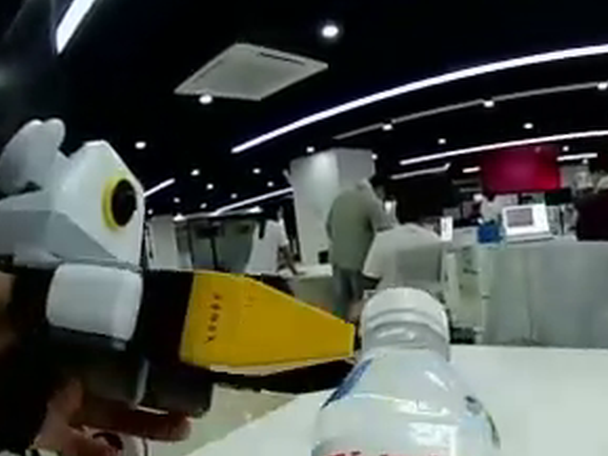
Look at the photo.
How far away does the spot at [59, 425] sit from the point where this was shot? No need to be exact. Measured from the camera, the spot at [59, 425] is 16 cm away.
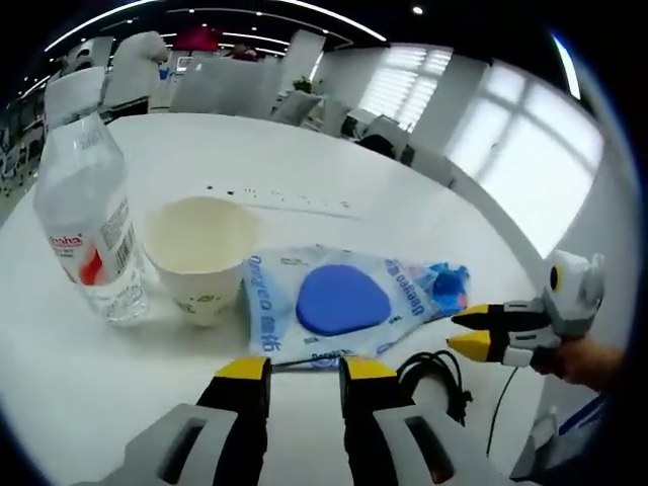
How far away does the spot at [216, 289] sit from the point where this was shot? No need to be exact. Measured from the camera, the spot at [216, 289] is 12 cm away.
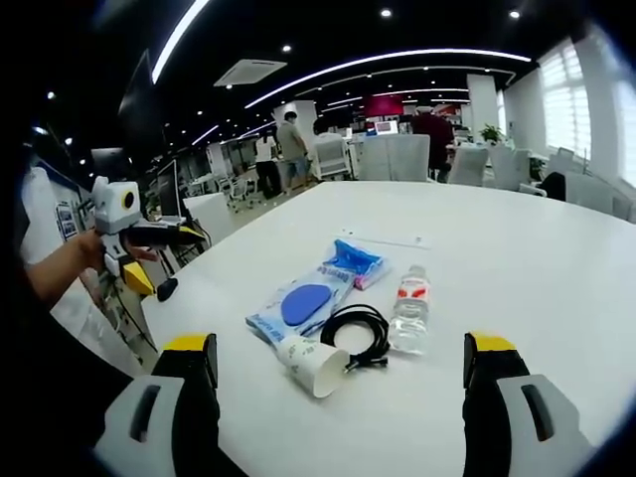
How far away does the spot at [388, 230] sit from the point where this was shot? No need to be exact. Measured from the camera, the spot at [388, 230] is 61 cm away.
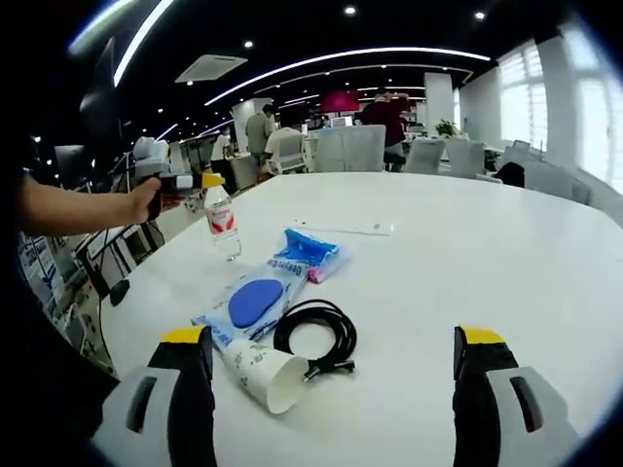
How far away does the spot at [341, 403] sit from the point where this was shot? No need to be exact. Measured from the camera, the spot at [341, 403] is 18 cm away.
